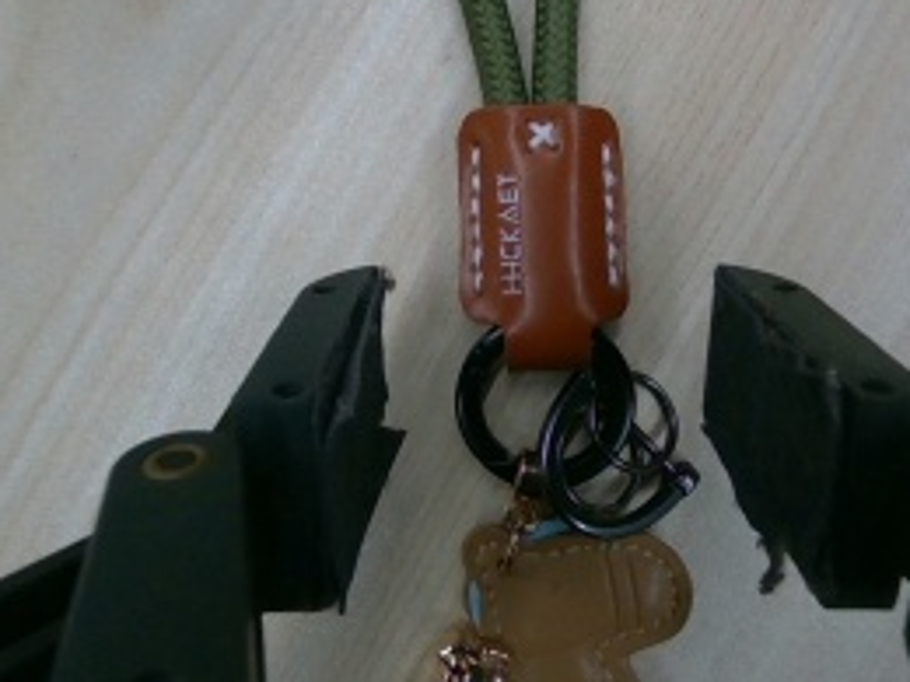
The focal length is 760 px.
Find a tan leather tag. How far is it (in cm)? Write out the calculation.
Position in the image: (593, 599)
Edges: (481, 606), (691, 606)
Size in the image = 691 - 481 = 210 px
Physical size: about 3.2 cm
Depth = focal length * physical size / size in the image = 760 * 3.2 / 210 = 11.6 cm
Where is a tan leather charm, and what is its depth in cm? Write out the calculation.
Position in the image: (544, 288)
Edges: (544, 106), (544, 368)
Size in the image = 368 - 106 = 262 px
Physical size: about 3.8 cm
Depth = focal length * physical size / size in the image = 760 * 3.8 / 262 = 11.0 cm
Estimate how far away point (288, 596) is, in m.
0.07
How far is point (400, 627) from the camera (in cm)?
12.1
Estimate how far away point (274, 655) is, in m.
0.12
